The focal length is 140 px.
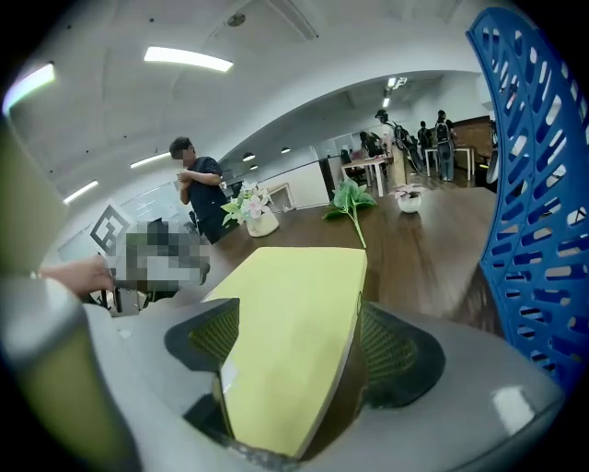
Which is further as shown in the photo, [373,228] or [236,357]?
[373,228]

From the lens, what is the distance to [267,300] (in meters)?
0.173

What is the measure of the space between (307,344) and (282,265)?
14.0 centimetres

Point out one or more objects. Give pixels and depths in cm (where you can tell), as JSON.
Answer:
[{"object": "folder", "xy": [295, 296], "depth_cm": 16.5}, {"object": "file holder", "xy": [538, 213]}]

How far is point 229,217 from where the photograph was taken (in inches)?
18.42

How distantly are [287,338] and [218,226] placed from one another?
4.117ft

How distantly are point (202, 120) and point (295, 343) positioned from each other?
17.778ft

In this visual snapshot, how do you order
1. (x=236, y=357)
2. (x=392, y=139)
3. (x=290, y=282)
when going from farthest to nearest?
(x=392, y=139), (x=290, y=282), (x=236, y=357)

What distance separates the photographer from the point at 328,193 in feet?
8.962

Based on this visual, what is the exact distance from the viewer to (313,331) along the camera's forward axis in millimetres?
118

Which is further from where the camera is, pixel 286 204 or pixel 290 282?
pixel 286 204

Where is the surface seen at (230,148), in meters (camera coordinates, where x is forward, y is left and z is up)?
(3.233, 1.806, 2.315)

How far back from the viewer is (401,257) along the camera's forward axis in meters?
0.206

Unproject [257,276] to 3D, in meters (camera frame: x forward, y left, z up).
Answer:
(0.229, 0.068, -0.073)

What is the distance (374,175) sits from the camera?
3568mm

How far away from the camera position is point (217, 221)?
1.139m

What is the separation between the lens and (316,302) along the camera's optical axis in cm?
14.8

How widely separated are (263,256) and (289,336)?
183 millimetres
